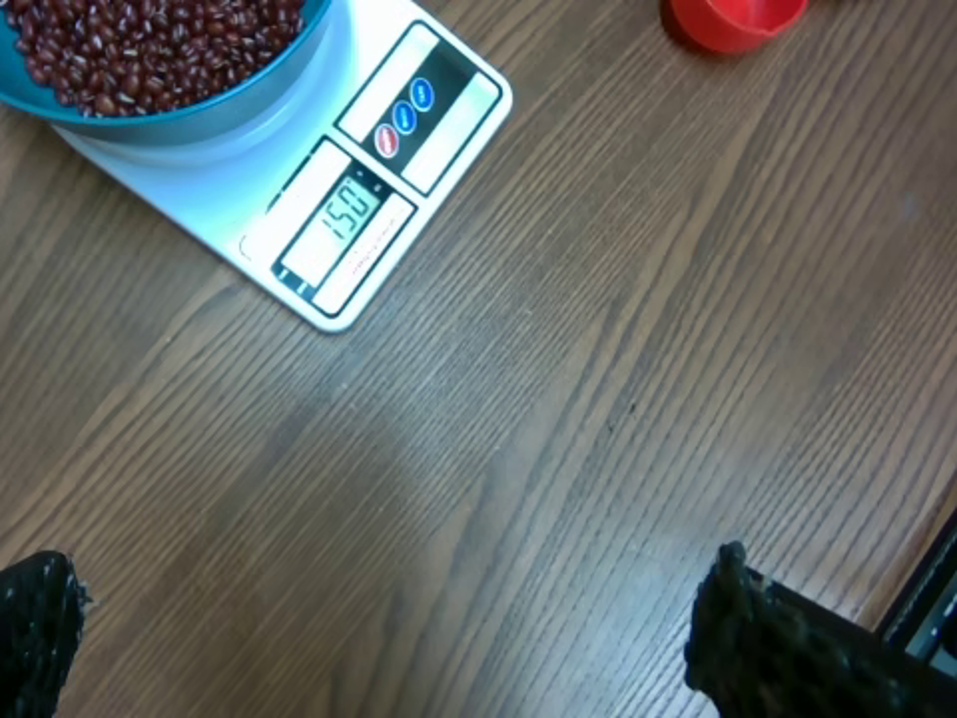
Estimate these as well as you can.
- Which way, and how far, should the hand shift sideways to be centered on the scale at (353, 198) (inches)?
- Left 0.8 inches.
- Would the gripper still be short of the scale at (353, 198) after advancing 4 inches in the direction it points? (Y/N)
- Y.
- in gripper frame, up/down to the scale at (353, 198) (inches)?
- Up 0.3 inches.
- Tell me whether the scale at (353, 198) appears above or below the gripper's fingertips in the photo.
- Above.
